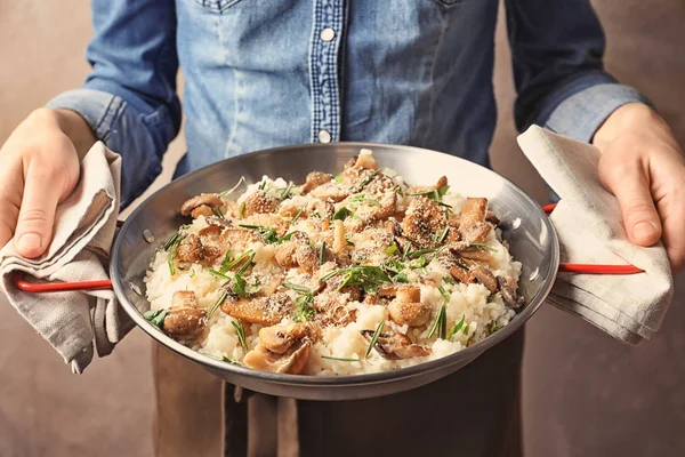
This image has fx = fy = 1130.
<question>What depth does the camera see the shirt cuff at (590,109) at? Tell me briefly.</question>
<answer>Somewhere near 1022 mm.</answer>
<question>What's the camera's distance to the mushroom slice at (258,309)? Answer in a sentence.</question>
<answer>It's 797 mm away.</answer>
<question>What depth would a depth sensor at the camera report for the risotto? Tell me briefly.</question>
<answer>810 mm, roughly.</answer>
<question>camera to the linen napkin at (598,242) distance pls
Answer in a sentence.</question>
<answer>It's roughly 863 mm from the lens.</answer>
<question>Estimate the real-world distance between the spot at (323,214) and the shirt cuff at (590,109). Tell me briefly.</question>
<answer>Estimated: 288 mm.</answer>
<question>If I drew a straight line from the linen napkin at (598,242) to the mushroom slice at (258,309), how long would it be? Tell me briefly.</question>
<answer>Best guess: 267 mm.</answer>
<question>Quick one: depth of the spot at (275,19)? Tell me briefly.</question>
<answer>About 1024 mm.</answer>
